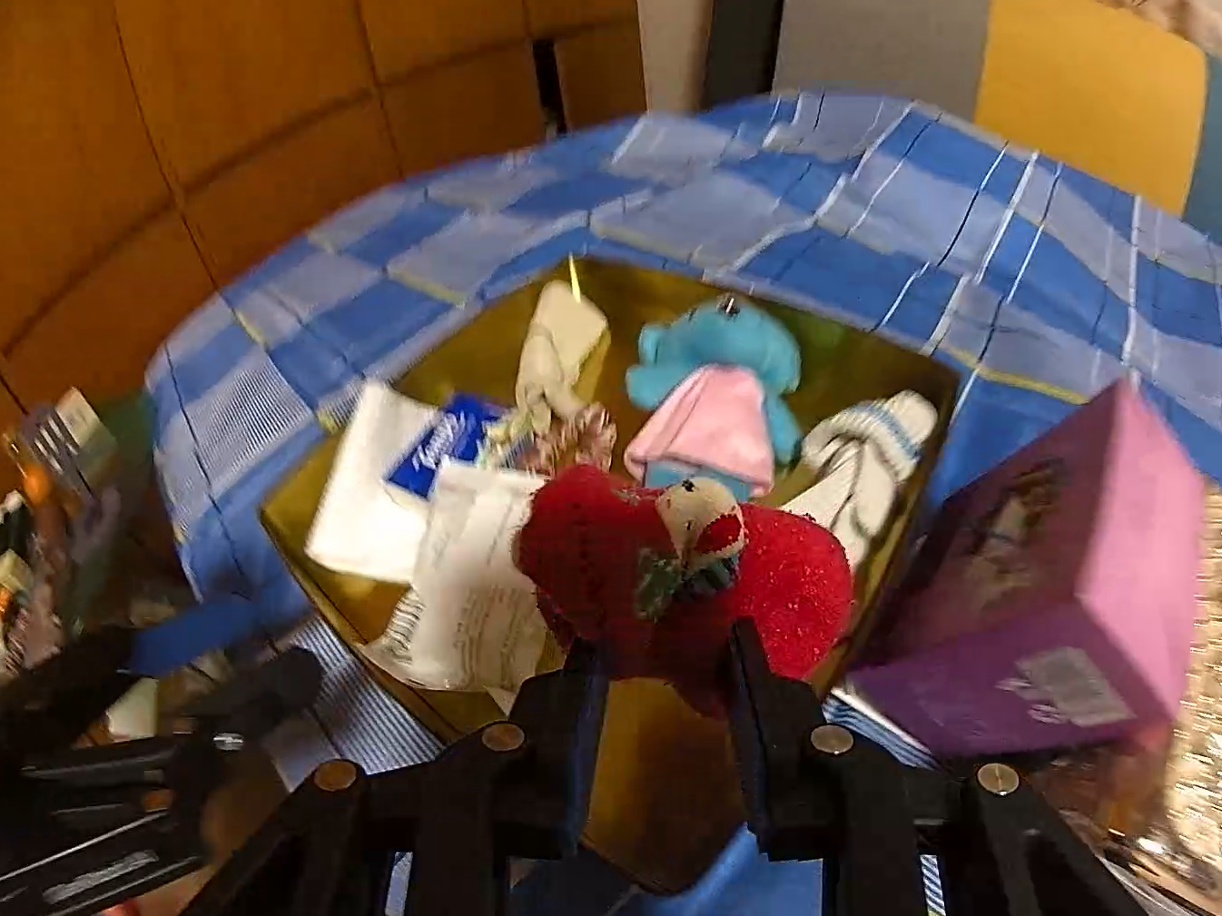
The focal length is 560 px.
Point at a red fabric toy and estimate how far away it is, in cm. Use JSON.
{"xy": [649, 575], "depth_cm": 11.0}
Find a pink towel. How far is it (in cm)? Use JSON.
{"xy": [710, 423], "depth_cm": 25.8}
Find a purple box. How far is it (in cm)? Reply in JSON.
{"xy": [1042, 619], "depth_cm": 10.9}
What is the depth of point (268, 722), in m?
0.115
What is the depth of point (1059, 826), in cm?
5.1
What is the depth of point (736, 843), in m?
0.182
